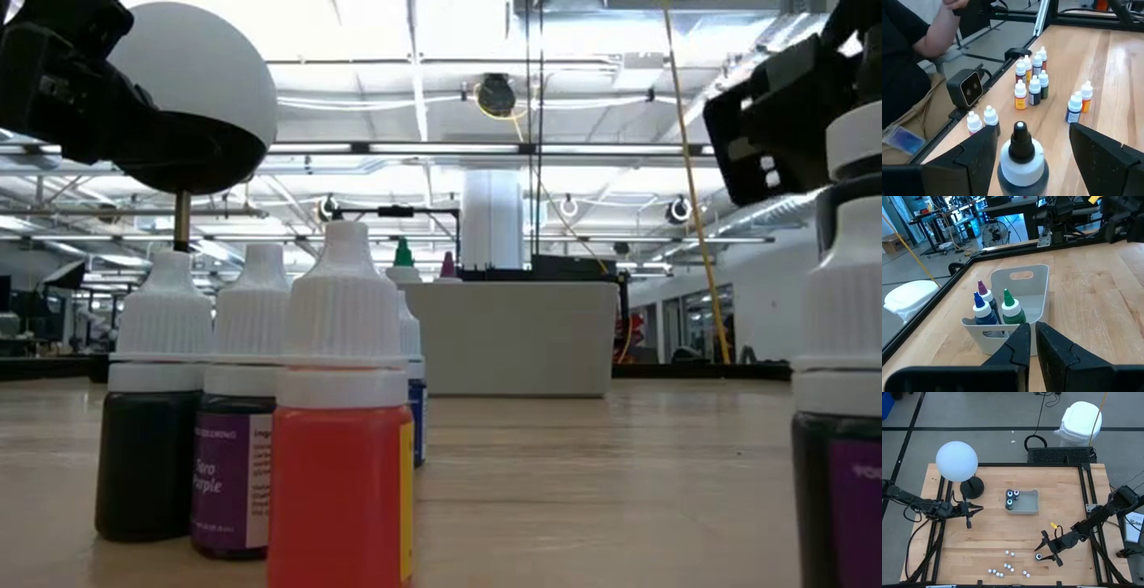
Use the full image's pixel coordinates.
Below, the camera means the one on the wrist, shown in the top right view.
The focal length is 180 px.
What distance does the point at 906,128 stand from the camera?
551 millimetres

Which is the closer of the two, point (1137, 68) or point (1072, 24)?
point (1137, 68)

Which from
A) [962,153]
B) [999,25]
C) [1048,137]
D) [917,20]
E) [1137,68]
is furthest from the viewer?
[999,25]

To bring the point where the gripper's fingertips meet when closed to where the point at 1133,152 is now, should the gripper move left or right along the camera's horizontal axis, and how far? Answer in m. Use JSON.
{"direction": "right", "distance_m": 0.034}

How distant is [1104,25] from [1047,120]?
417 mm

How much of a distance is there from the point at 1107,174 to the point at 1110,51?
1.338ft

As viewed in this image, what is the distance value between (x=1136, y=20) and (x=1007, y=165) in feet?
1.86

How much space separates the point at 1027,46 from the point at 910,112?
42.1cm

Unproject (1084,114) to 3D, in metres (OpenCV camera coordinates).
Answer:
(0.104, 0.024, 0.256)

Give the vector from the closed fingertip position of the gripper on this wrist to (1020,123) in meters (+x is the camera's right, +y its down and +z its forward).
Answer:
(-0.009, -0.006, -0.017)

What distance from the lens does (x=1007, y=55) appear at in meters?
0.42

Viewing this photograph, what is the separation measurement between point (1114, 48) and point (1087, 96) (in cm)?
25.0

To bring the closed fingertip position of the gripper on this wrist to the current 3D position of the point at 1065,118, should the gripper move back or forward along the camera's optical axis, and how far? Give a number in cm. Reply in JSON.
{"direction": "forward", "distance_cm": 14.3}

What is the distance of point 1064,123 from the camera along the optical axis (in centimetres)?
24.5

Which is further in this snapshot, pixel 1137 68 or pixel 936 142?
pixel 1137 68

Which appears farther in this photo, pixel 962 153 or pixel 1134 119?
pixel 1134 119

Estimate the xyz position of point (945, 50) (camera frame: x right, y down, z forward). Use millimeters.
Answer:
(-281, -198, 744)

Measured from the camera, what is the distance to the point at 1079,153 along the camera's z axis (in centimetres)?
9.2

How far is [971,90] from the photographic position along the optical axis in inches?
10.64

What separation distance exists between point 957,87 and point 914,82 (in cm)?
44.7

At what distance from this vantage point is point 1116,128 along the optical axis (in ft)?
0.76

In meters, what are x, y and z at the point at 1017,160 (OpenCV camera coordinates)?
(0.003, 0.036, 0.100)

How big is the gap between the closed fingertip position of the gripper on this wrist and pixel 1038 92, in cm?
16.0

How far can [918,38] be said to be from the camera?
2.340ft

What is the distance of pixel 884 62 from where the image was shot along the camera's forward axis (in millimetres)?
546

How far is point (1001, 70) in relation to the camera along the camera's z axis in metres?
0.37

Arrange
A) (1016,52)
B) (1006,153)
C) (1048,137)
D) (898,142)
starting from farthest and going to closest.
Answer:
1. (898,142)
2. (1016,52)
3. (1048,137)
4. (1006,153)
